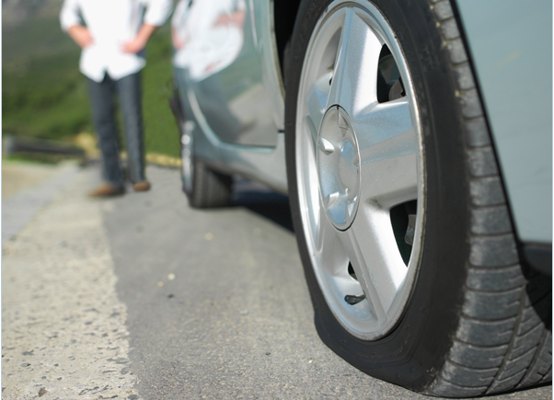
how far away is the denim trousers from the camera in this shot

About 4.59 metres from the camera.

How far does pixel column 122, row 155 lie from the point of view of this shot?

Somewhere near 4.61 metres.

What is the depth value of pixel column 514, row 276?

Roughly 2.60 metres from the viewpoint.

